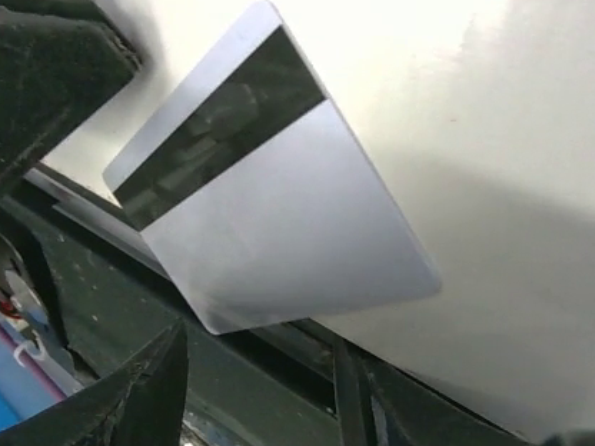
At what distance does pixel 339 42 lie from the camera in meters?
0.081

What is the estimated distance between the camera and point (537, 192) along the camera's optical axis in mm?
73

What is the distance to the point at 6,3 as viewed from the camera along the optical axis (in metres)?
0.105

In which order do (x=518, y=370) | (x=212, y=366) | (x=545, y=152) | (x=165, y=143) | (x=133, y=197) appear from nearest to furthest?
(x=545, y=152) < (x=518, y=370) < (x=165, y=143) < (x=133, y=197) < (x=212, y=366)

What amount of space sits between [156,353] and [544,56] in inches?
3.69

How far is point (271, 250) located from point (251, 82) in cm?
3.7

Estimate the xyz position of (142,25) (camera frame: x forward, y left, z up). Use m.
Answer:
(0.109, 0.030, 0.037)

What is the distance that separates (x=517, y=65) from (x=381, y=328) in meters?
0.057

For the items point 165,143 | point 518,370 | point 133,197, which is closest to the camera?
point 518,370

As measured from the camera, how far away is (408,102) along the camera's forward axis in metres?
0.079

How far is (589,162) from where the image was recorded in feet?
0.219

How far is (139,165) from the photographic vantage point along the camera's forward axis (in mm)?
138

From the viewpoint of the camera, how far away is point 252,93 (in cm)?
9.9

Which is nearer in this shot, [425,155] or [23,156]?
[425,155]

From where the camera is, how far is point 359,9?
0.252 feet

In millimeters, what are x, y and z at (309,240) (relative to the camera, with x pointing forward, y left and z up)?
(109, -2, -4)

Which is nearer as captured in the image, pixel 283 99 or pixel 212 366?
pixel 283 99

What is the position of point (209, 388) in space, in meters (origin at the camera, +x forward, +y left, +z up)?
(0.182, 0.029, -0.055)

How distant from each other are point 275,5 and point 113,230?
0.399ft

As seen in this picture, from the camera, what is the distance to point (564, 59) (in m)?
0.063

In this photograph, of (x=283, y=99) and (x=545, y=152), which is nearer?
(x=545, y=152)

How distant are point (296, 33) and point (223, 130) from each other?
0.029 m

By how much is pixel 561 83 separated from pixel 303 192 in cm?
4.8
